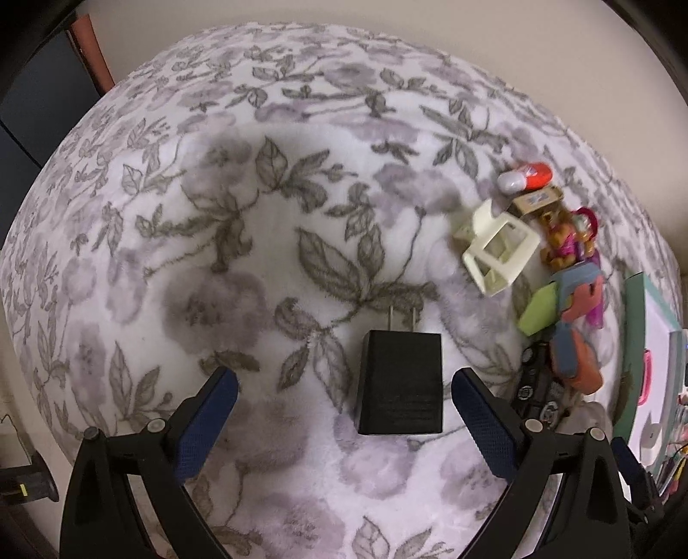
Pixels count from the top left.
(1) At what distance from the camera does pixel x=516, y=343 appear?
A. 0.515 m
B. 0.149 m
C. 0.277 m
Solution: B. 0.149 m
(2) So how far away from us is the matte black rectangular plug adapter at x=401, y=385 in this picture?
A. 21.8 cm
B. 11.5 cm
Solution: B. 11.5 cm
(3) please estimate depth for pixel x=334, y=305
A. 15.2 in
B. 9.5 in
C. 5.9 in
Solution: C. 5.9 in
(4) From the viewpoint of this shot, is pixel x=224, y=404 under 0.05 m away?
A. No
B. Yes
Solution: A. No
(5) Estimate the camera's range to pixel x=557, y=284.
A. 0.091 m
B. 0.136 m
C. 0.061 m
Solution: B. 0.136 m
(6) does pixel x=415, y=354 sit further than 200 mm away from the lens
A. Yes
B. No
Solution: B. No
